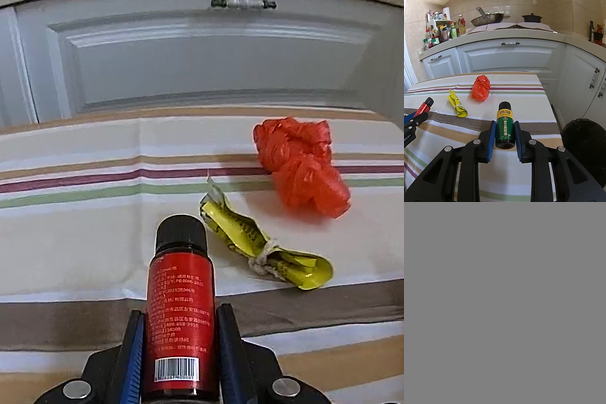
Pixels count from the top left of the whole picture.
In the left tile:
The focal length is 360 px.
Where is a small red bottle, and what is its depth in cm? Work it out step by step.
Position in the image: (180, 307)
Edges: (145, 315), (215, 315)
Apparent span = 215 - 145 = 70 px
True span ~ 2.2 cm
Depth = focal length * true span / apparent span = 360 * 2.2 / 70 = 11.3 cm
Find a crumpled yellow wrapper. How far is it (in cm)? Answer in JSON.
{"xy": [263, 249], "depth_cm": 19.1}
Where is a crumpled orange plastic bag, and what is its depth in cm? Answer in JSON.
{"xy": [301, 170], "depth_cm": 21.8}
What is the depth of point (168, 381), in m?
0.094
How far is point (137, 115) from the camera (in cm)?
35.1
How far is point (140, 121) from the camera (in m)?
0.339
